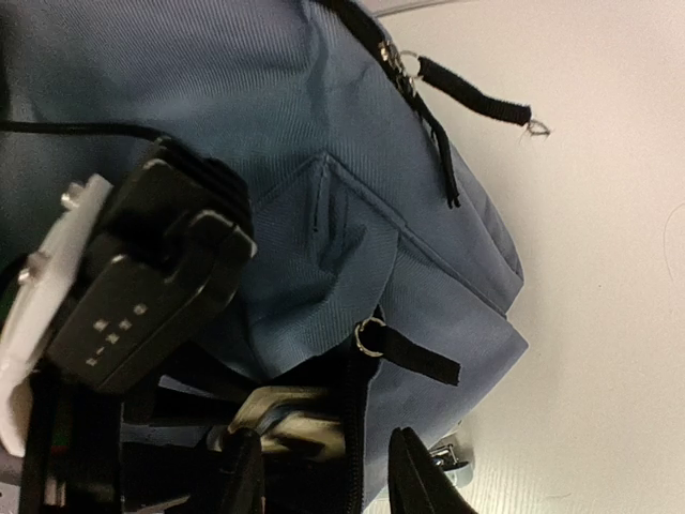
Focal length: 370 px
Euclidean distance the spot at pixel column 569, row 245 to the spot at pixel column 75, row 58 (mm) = 333
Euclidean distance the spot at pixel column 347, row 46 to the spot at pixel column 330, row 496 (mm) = 156
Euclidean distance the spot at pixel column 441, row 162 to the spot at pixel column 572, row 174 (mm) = 225
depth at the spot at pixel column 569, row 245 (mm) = 260
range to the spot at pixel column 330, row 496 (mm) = 119
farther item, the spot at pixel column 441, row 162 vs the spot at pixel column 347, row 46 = spot at pixel column 441, row 162
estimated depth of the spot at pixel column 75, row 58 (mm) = 93
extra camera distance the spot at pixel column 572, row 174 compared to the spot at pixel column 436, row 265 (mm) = 126
